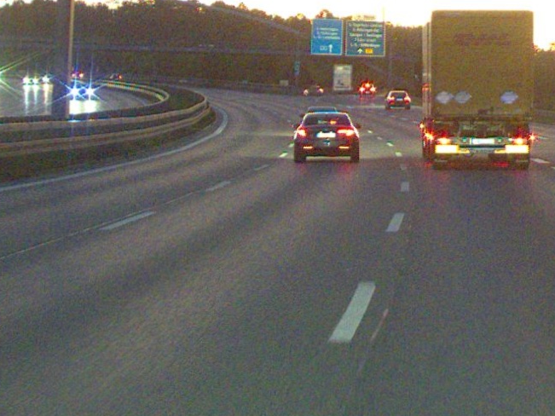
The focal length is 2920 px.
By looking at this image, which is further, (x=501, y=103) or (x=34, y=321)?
(x=501, y=103)

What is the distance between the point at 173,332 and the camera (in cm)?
2007

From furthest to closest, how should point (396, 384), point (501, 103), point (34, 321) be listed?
point (501, 103)
point (34, 321)
point (396, 384)

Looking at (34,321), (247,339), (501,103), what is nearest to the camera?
(247,339)

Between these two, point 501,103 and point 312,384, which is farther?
point 501,103

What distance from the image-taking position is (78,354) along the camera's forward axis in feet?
60.5

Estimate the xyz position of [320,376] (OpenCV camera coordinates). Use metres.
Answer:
(0.24, 0.96, 16.76)

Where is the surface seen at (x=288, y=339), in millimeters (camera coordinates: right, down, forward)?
(75, 858, 19278)

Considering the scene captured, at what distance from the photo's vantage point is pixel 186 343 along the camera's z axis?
1936 centimetres

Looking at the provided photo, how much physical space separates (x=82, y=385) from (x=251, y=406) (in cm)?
149

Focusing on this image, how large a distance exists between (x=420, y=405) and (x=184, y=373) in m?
2.33

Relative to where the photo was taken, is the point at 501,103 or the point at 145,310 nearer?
the point at 145,310

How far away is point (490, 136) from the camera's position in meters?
71.5

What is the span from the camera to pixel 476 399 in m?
15.4

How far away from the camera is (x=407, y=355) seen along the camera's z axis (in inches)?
715

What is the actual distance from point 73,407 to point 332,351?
356cm

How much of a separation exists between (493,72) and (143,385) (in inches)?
2179

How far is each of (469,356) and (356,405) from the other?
3098mm

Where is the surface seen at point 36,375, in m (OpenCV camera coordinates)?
(-1.38, 0.95, 16.83)

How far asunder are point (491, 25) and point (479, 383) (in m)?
55.2

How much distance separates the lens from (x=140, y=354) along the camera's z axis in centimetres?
1840

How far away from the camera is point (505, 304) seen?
2297 cm

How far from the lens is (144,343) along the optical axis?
63.3 ft
